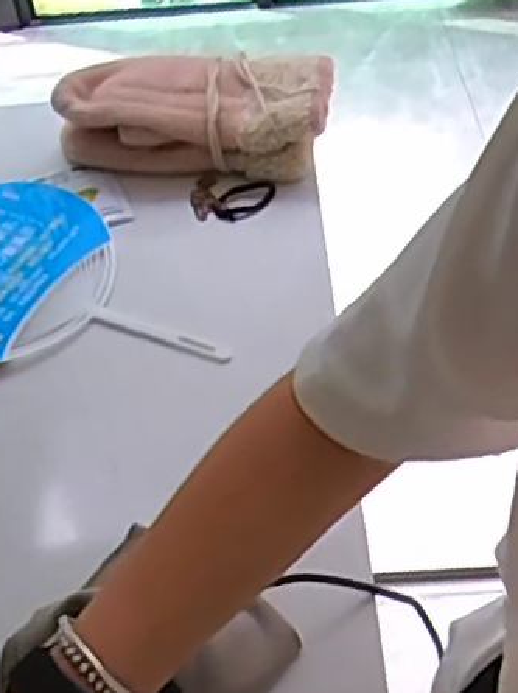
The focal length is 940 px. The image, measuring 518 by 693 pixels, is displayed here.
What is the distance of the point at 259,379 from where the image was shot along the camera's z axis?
68.0 centimetres

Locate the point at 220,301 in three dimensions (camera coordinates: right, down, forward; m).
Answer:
(-0.031, -0.035, 0.722)

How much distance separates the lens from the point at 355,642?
52.6 cm

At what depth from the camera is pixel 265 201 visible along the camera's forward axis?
80.0 cm

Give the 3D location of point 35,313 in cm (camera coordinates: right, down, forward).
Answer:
(-17.2, -2.5, 71.6)

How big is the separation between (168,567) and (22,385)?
305 millimetres

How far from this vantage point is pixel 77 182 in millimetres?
820

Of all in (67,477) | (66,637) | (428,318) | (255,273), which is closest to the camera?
(428,318)

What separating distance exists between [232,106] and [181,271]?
0.156m

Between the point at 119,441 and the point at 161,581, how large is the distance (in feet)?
0.905

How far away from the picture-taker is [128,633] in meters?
0.396

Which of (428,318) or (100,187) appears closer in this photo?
(428,318)

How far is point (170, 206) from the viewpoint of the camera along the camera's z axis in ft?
2.663

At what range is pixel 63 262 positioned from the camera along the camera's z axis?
0.760 metres

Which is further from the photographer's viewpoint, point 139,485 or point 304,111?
point 304,111

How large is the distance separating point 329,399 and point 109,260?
407 mm

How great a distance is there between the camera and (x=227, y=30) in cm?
277.2

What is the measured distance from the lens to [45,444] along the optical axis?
0.665m

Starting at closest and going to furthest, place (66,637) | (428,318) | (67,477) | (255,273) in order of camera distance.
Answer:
1. (428,318)
2. (66,637)
3. (67,477)
4. (255,273)

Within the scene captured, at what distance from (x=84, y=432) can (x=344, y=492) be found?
11.50 inches

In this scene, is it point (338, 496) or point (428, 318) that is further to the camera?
point (338, 496)

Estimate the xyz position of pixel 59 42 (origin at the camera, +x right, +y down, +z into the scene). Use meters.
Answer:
(-0.579, -0.877, 2.718)

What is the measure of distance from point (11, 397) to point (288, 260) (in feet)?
0.793
